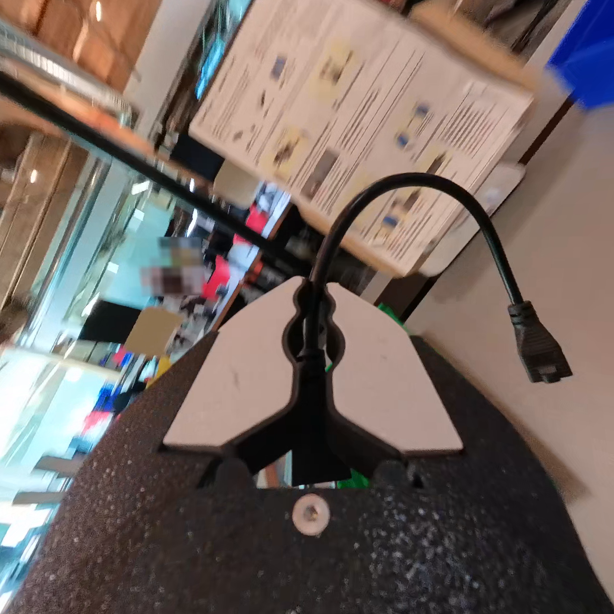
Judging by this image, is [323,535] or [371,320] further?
[371,320]

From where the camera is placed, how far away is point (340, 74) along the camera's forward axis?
0.453 metres

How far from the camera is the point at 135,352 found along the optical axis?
182.8 centimetres

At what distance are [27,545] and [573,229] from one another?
6.472m

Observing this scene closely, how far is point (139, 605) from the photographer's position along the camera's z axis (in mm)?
40

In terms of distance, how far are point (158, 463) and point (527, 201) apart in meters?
0.596

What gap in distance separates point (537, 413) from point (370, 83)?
50.2 centimetres

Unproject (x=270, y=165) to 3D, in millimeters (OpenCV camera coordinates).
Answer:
(-58, -228, 487)

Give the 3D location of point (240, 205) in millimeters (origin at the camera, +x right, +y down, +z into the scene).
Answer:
(-364, -559, 1664)

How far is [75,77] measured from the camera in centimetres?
335.5

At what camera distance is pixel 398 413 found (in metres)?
0.069

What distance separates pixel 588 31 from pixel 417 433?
2.198ft

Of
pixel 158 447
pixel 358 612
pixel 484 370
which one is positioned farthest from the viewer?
pixel 484 370

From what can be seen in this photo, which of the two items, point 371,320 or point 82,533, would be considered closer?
point 82,533

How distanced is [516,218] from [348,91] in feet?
1.084

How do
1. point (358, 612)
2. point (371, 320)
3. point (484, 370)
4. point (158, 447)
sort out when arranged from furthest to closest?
point (484, 370) > point (371, 320) > point (158, 447) > point (358, 612)

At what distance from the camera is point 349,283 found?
2109 mm

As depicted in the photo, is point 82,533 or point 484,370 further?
point 484,370

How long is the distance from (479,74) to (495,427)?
0.550m

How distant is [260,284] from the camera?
2.201 m

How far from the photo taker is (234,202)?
164.1 centimetres

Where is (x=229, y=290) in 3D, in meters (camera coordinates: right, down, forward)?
(-0.473, -0.097, 1.849)

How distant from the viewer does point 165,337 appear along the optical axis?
1888 millimetres
